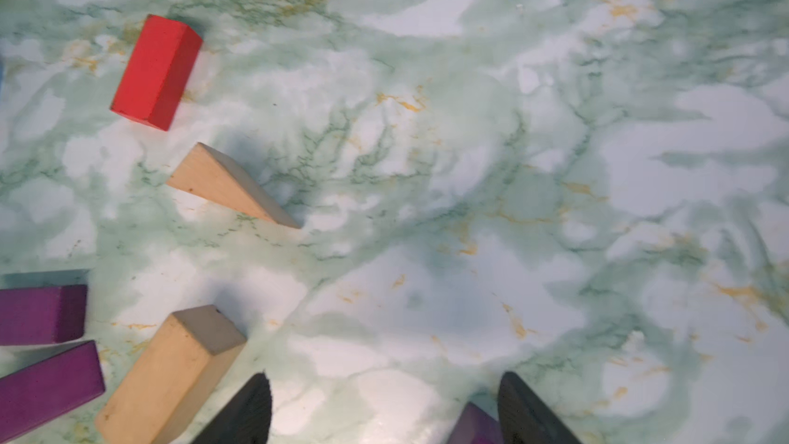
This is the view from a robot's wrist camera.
[request] If tape were laid horizontally from the left edge of the picture, which would it reach only using more tape, the purple brick at (19, 402) or the tan block at (197, 343)?
[reply] the tan block
[request] Annotating this image, I draw a line starting at the gripper and ending at the purple brick at (19, 402). Does it head right or left?
[reply] left
